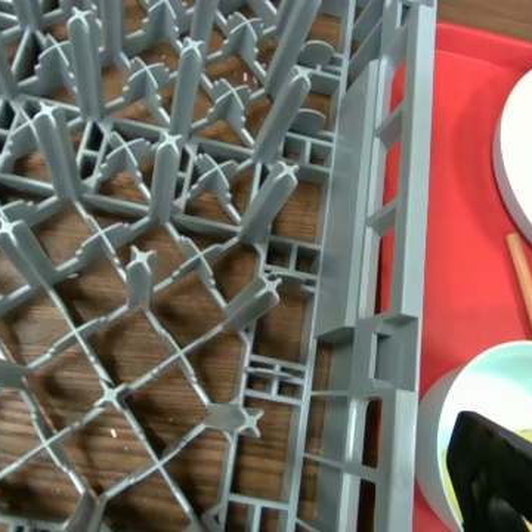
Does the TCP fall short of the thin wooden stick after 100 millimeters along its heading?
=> Yes
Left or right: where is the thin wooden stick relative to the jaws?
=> Right
